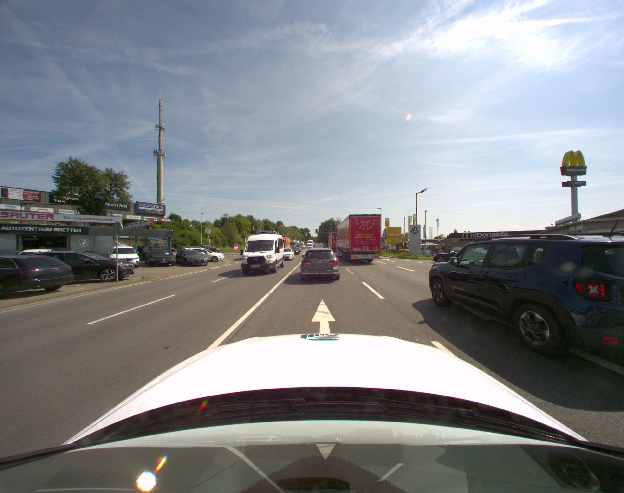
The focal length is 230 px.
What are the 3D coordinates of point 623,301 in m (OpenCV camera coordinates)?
(3.26, 0.59, 2.48)

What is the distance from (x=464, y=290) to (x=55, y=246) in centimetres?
3819

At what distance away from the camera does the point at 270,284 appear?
936 centimetres

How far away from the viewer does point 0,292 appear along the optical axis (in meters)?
7.85

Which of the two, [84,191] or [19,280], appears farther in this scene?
[84,191]

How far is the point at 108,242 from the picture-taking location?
69.2ft

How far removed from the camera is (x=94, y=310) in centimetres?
640

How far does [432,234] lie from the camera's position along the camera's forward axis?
75095 millimetres

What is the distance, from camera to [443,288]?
5711 mm

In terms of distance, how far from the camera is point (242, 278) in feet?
39.5

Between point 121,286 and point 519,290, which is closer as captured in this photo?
point 519,290

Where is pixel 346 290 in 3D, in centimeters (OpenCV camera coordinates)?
(102, 152, 789)

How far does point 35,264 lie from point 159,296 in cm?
481

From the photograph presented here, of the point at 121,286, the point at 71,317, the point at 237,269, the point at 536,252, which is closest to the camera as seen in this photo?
the point at 536,252

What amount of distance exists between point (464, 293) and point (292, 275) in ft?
28.0

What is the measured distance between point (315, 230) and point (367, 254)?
49.3 m

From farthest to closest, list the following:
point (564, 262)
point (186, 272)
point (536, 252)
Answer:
point (186, 272) → point (536, 252) → point (564, 262)

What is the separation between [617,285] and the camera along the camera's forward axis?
261 cm

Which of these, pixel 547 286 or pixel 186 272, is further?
pixel 186 272

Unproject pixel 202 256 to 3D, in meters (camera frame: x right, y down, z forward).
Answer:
(-10.36, 1.06, 21.22)

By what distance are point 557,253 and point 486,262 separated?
149 centimetres

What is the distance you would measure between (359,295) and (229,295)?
13.9ft

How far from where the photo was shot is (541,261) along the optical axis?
3174 millimetres
